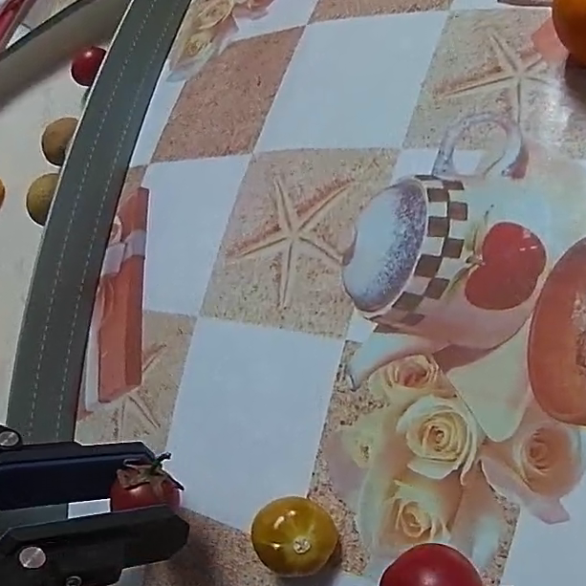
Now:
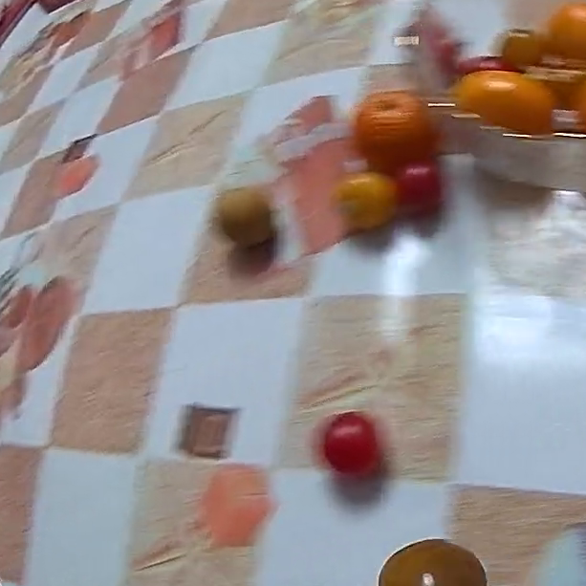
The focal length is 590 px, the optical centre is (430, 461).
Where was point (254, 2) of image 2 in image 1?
out of view
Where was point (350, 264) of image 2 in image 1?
out of view
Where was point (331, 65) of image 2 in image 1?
out of view
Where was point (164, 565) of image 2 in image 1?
[483, 87]
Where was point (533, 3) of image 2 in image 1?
out of view
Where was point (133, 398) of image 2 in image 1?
out of view
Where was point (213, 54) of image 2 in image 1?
out of view
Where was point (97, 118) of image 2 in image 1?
out of view
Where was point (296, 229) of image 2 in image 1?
out of view
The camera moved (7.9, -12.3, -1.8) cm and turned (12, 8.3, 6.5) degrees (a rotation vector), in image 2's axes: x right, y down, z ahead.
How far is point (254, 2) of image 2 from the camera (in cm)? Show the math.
Match in image 1: out of view, so can't triangulate
Estimated depth ~ 28.3 cm
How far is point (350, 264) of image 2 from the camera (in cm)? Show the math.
Match in image 1: out of view, so can't triangulate
Estimated depth ~ 21.2 cm
